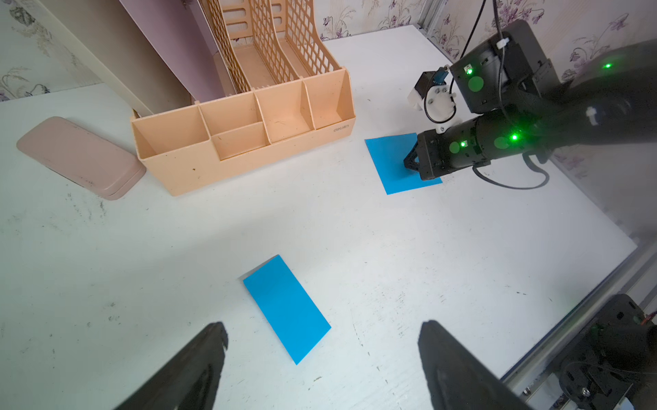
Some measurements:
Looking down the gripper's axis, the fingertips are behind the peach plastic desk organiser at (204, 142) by 24 cm.
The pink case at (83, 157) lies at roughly 33 cm from the camera.
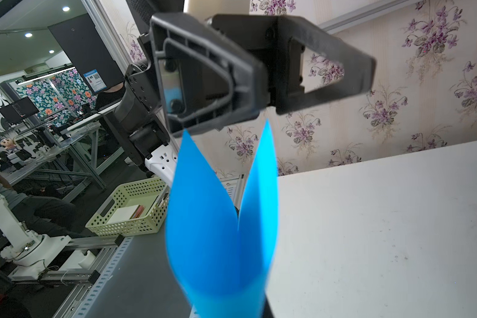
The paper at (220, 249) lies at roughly 8 cm from the camera.
